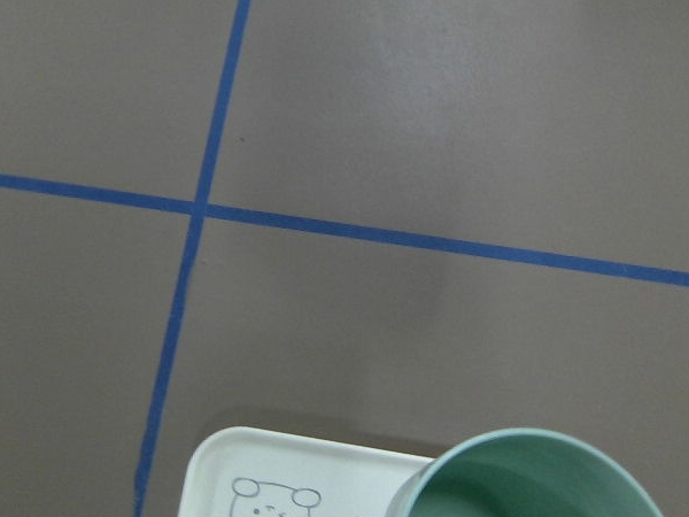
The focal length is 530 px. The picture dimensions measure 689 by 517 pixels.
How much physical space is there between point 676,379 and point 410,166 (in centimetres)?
24.2

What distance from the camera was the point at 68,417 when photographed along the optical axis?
373mm

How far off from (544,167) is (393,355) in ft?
0.589

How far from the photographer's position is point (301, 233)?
0.391 m

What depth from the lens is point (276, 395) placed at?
0.374m

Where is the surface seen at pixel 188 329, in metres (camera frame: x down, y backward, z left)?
(0.051, -0.382, 0.112)

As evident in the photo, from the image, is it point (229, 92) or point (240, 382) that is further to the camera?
point (229, 92)

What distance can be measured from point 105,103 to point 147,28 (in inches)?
2.74

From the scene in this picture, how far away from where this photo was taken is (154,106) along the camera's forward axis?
16.05 inches

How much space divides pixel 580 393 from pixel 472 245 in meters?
0.128

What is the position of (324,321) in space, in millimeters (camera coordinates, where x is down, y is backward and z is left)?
(45, -381, 14)

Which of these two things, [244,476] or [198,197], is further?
[198,197]

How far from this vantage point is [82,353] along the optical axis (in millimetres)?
380

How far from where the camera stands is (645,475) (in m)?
0.362

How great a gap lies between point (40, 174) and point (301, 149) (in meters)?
0.199

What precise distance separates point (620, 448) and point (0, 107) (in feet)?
1.717

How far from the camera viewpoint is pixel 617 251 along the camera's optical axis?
38.5cm

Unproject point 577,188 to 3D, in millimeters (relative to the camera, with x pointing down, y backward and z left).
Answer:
(-51, -393, -172)

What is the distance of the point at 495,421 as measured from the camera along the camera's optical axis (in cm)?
37.0

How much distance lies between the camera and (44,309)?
15.17 inches
